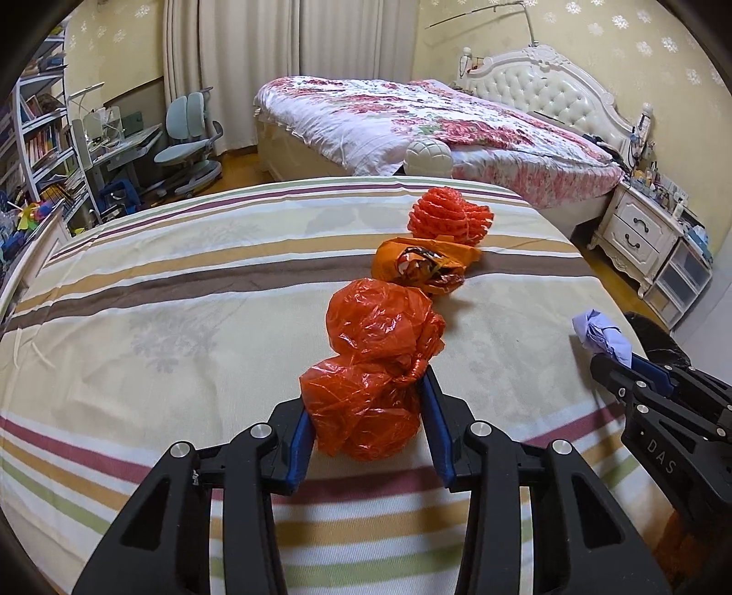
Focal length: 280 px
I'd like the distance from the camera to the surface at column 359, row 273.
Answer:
around 19.7 centimetres
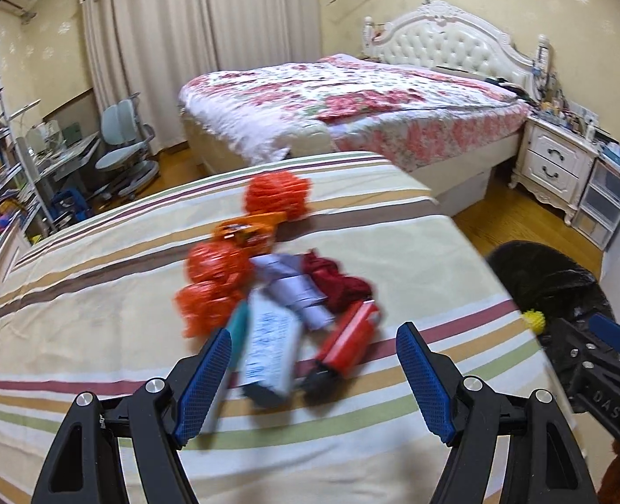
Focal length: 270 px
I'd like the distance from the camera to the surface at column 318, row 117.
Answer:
around 58.2 centimetres
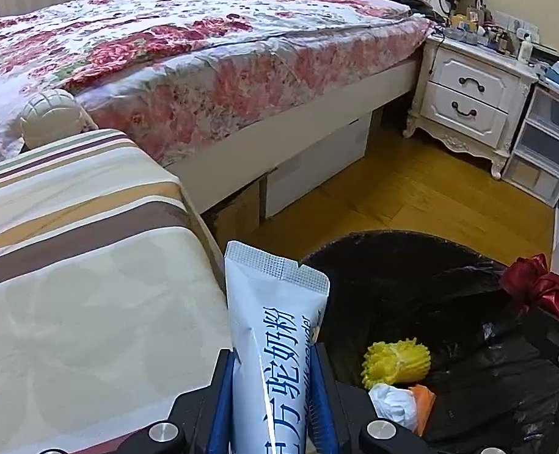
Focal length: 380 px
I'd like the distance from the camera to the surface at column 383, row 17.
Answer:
around 124.8 centimetres
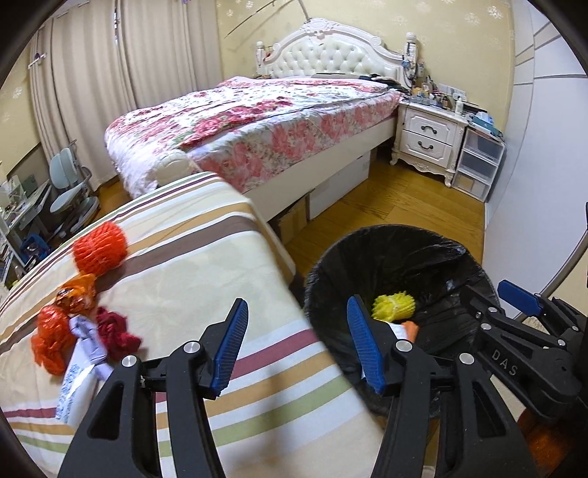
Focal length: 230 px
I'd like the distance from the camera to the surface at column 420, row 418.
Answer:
around 4.1 centimetres
